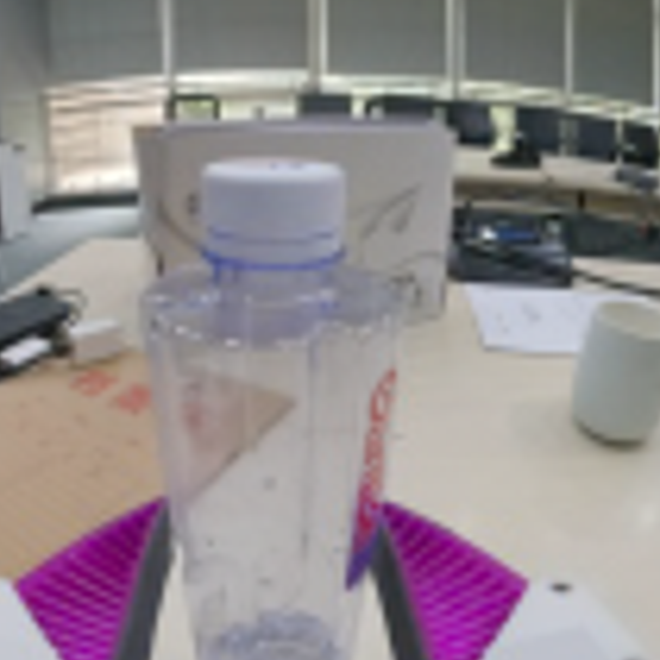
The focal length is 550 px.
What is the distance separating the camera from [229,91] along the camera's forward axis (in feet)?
15.491

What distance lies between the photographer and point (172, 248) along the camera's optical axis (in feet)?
1.605

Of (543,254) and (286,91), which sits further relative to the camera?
(286,91)

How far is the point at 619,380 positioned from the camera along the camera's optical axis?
0.384 meters

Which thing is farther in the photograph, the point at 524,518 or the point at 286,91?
the point at 286,91

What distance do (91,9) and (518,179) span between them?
4.498 m

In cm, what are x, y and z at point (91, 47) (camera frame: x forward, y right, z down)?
(434.1, -221.4, -267.5)

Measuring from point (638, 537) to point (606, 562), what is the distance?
0.122 feet

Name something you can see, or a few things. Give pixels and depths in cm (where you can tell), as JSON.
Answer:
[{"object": "clear plastic water bottle", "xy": [267, 449]}, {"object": "white cup", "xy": [625, 374], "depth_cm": 37.9}, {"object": "white upright board", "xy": [399, 198], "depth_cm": 54.9}]

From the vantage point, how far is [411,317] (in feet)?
2.027

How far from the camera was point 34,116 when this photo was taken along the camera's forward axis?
421.9 centimetres

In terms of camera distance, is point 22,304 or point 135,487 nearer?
point 135,487

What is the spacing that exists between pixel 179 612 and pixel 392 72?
17.466 ft

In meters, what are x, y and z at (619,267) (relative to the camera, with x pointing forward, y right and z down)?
(0.863, 0.510, -0.102)

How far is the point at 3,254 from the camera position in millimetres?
3402

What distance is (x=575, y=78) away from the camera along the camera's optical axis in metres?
5.016

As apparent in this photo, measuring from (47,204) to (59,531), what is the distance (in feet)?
16.945

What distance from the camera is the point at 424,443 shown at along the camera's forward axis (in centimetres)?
42.0
